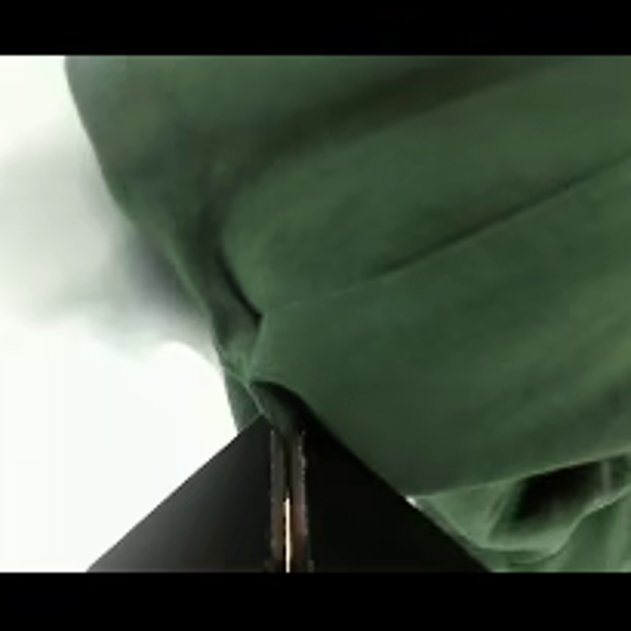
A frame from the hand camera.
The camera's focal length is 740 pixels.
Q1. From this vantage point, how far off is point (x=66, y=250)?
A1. I'd say 173 mm.

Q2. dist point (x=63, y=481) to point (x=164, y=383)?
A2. Approximately 35 mm.

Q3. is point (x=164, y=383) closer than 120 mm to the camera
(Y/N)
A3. N

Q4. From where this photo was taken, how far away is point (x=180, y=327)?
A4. Somewhere near 192 mm.

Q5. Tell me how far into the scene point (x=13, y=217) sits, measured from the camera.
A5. Approximately 164 mm.

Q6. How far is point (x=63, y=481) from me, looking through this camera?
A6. 186 mm.

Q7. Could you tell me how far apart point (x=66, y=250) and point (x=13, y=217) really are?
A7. Around 14 mm, point to point.

